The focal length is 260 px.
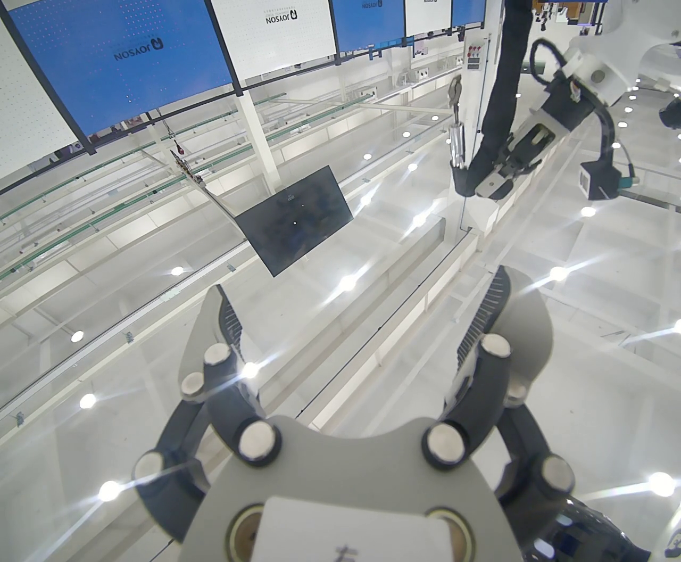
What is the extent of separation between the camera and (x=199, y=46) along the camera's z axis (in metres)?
2.113

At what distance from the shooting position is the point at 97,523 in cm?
320.4

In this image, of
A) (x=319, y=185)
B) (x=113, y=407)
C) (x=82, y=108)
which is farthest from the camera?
(x=113, y=407)

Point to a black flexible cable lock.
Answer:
(503, 90)

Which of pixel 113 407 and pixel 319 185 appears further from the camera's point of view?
pixel 113 407

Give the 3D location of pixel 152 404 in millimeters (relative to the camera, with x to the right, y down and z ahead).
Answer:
(-3360, 2282, 4150)

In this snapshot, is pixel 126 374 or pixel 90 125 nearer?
pixel 90 125

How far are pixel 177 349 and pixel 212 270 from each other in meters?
2.023

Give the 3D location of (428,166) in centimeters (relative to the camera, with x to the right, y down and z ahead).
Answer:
(241.2, -312.4, 761.6)

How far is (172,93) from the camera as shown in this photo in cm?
217.2

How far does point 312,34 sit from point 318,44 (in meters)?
0.117

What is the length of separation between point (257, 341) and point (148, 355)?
202.6cm

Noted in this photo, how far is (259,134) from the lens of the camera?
278.2 centimetres

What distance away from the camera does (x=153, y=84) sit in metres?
2.052

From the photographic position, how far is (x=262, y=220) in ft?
9.517

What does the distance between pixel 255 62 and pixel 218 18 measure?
452mm

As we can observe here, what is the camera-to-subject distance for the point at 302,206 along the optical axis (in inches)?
123.27

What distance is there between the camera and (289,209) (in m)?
3.056
